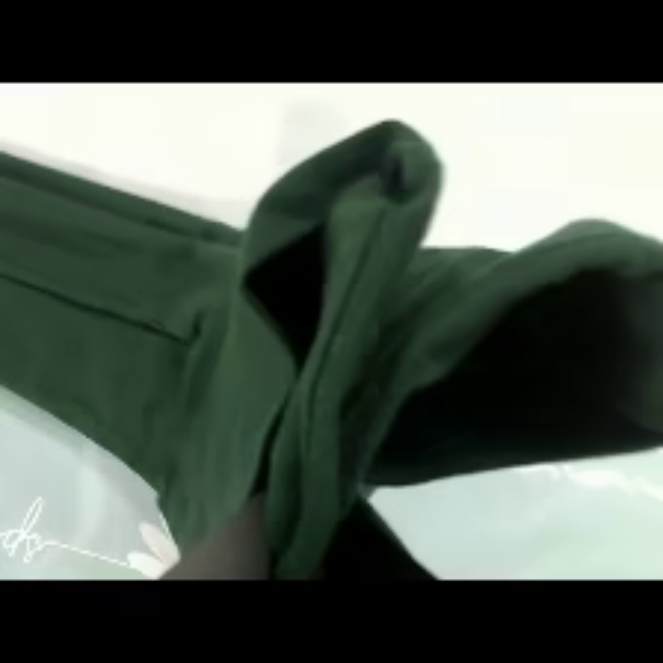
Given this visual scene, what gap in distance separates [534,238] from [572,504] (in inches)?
5.45

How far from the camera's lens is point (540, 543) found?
0.357 metres

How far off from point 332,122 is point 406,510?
0.218 metres

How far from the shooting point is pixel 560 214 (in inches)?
13.35

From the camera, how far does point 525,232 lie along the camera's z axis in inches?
13.61

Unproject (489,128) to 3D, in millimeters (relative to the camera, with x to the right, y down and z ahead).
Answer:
(102, -121, 344)

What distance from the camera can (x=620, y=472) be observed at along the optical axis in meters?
0.343

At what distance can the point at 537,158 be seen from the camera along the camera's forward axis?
0.339 m

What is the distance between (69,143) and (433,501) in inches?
12.10

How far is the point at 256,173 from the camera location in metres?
0.389

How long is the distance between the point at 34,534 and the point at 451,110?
0.341m

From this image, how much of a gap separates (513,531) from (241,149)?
0.853ft

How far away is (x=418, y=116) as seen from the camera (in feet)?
1.164

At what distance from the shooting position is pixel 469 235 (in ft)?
1.163

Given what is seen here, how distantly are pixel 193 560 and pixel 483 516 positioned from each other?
262 mm

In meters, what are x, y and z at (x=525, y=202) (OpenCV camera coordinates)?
(0.120, -0.084, 0.344)

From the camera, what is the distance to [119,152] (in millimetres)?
415

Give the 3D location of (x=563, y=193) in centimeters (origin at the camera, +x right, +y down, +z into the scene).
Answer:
(13.7, -8.7, 33.7)
